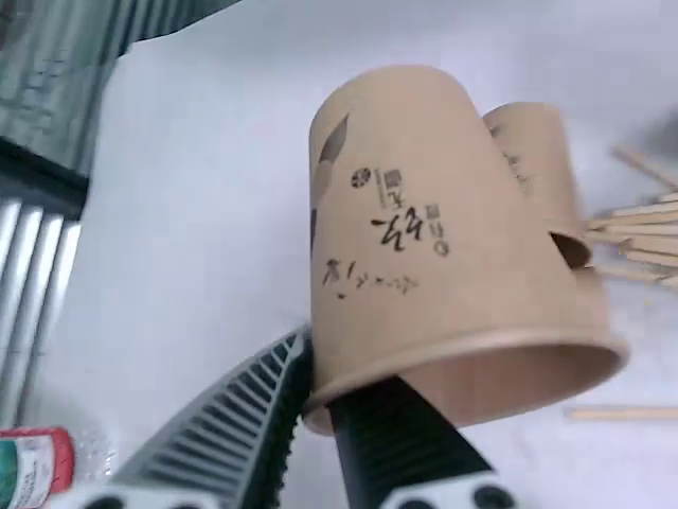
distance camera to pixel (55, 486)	0.351 metres
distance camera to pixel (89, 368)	0.454 metres
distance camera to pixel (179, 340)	0.410 metres
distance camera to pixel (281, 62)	0.454 metres
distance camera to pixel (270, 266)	0.388 metres
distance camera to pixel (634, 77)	0.296 metres
